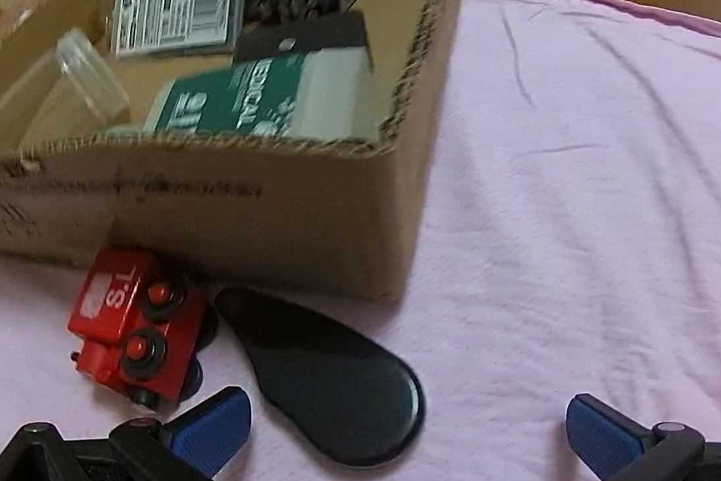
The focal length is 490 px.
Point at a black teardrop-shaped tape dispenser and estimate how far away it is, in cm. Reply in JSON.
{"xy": [329, 376], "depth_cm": 15.7}
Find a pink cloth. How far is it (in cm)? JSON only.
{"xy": [659, 198], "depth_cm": 19.5}
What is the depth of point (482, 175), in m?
0.204
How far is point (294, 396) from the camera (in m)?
0.155
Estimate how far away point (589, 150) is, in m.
0.210
